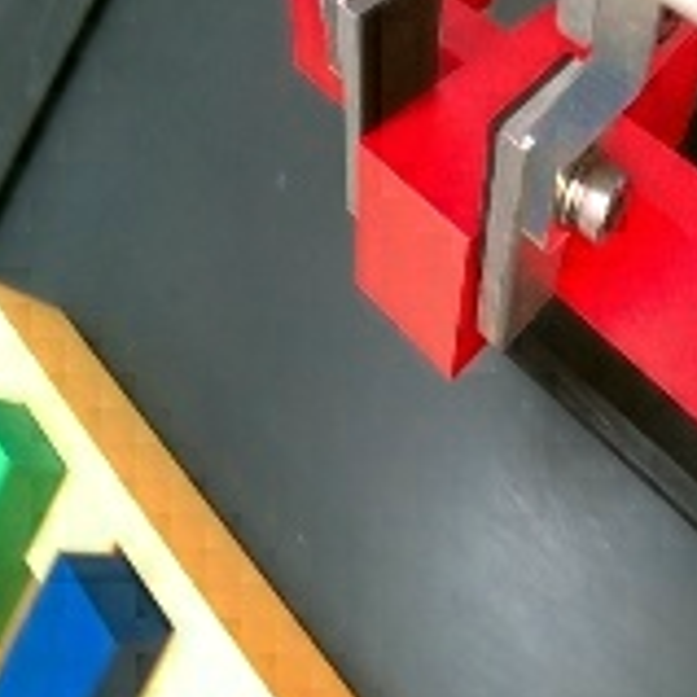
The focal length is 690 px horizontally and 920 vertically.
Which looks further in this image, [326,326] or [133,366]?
[133,366]

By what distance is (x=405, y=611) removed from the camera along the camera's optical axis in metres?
0.270

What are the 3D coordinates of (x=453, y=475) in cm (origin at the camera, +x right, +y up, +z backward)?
(4.2, -3.8, -27.1)

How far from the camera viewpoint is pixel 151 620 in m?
0.249

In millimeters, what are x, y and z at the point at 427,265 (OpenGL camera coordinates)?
(17, 13, -145)

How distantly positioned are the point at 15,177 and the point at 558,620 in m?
0.356

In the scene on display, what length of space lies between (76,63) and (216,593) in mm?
268

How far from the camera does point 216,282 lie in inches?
13.36

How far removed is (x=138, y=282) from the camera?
1.185ft

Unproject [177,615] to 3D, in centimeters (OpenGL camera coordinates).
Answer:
(-6.2, -7.3, -25.2)

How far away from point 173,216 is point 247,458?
10.7 centimetres

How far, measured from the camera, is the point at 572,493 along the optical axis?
0.250m

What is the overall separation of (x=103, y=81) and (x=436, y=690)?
0.305m

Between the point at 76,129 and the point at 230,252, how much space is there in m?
0.128

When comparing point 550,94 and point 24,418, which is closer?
point 550,94

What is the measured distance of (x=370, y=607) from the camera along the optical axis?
277mm

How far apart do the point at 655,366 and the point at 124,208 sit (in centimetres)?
29.8

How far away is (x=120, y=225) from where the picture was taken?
37.4 centimetres

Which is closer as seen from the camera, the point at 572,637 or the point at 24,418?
the point at 572,637

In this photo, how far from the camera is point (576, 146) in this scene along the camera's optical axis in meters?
0.117

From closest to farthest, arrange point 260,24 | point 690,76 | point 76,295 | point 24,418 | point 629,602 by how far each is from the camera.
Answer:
point 690,76 → point 629,602 → point 24,418 → point 260,24 → point 76,295

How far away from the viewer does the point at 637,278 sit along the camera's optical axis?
14.7 cm

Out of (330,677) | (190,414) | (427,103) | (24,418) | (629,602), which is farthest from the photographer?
(190,414)
